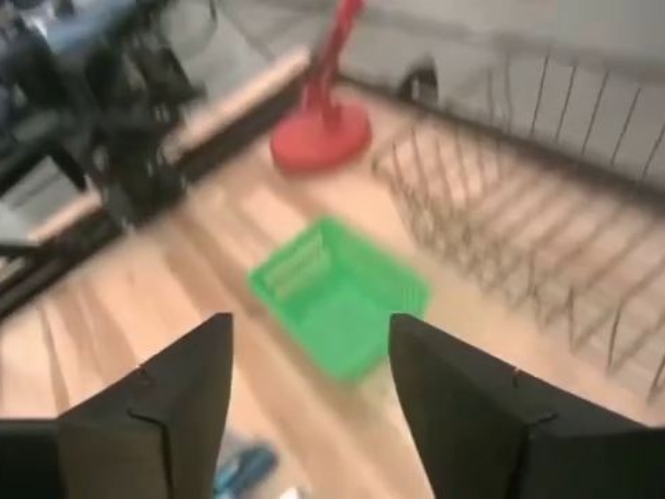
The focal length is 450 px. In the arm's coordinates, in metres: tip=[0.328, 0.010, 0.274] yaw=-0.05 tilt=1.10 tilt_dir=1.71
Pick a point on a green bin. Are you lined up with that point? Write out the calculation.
Green bin: pixel (338, 297)
Spot straight below the gripper: below the image
Offset right in the image ≈ -0.043 m
Offset up in the image ≈ 0.218 m
Image right, in the arm's axes = (cos(yaw), sin(yaw)) = (cos(-0.05), sin(-0.05)) = (0.999, -0.050)
Image up, in the arm's axes = (-sin(yaw), cos(yaw)) = (0.050, 0.999)
Move = offset right × image right + offset up × image up = -0.043 × (0.999, -0.050) + 0.218 × (0.050, 0.999) = (-0.032, 0.220) m
Goal = tip + move = (0.328, 0.010) + (-0.032, 0.220) = (0.296, 0.230) m
Length of the move = √((-0.032)² + 0.220²) = 0.222 m
Lined up (within 0.02 m)? 0.222 ≥ 0.02, so no
